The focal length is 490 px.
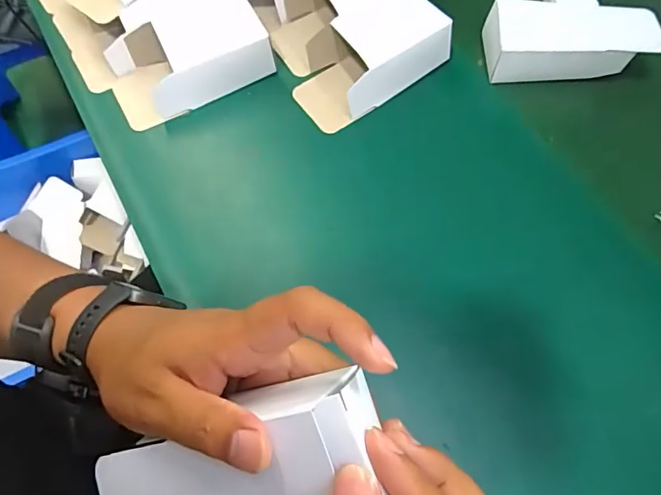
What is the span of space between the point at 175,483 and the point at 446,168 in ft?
1.046

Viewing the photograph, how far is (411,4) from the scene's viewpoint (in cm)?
44.1

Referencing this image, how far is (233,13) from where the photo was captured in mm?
440

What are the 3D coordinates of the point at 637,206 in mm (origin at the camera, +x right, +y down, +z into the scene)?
(281, -38, 443)

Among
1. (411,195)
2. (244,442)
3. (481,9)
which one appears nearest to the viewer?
(244,442)

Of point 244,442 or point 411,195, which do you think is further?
point 411,195

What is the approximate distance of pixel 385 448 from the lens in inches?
6.85

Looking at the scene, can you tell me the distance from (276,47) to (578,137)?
300 millimetres

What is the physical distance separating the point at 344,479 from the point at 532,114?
1.292ft

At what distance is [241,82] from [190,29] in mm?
61

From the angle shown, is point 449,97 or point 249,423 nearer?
point 249,423

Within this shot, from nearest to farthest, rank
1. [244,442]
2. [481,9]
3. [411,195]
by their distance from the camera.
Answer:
1. [244,442]
2. [411,195]
3. [481,9]

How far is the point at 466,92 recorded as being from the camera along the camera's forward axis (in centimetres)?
45.5

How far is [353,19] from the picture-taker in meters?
0.441

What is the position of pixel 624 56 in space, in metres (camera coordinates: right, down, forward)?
(0.258, -0.168, 0.424)

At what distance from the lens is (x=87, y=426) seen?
0.271m

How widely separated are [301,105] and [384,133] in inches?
3.26

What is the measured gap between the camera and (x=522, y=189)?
429 mm

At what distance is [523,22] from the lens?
43.4 cm

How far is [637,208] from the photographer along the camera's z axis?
44.1cm

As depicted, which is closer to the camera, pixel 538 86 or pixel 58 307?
pixel 58 307

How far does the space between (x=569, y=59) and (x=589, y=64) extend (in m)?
0.022

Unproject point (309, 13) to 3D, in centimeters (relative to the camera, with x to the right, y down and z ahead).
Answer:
(-2.2, -23.9, 49.6)
